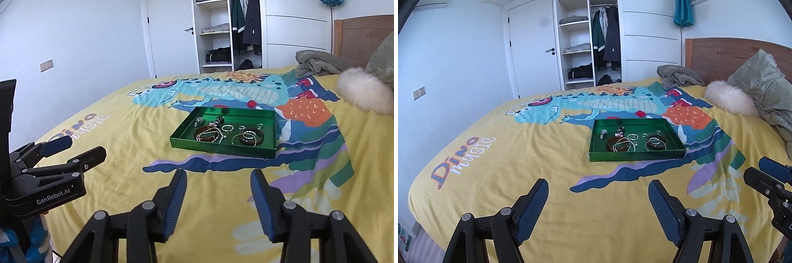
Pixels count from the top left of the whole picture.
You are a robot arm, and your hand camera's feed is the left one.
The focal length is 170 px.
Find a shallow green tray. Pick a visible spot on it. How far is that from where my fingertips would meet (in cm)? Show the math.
Where the fingertips would meet: at (220, 174), depth: about 12.9 cm
Shallow green tray: at (221, 146), depth: about 44.4 cm
Forward = object depth - fingertip depth = 44.4 - 12.9 = 31.5 cm
Right of the fingertips: about 0.5 cm
Down from the fingertips: about 1.4 cm
Total distance = sqrt(forward^2 + right^2 + down^2) = sqrt(31.5^2 + 0.5^2 + 1.4^2) = 31.5 cm
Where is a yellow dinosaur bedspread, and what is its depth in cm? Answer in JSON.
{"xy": [133, 135], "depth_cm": 56.8}
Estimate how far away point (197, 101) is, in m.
0.776
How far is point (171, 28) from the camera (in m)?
2.181
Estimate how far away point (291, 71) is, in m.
1.091
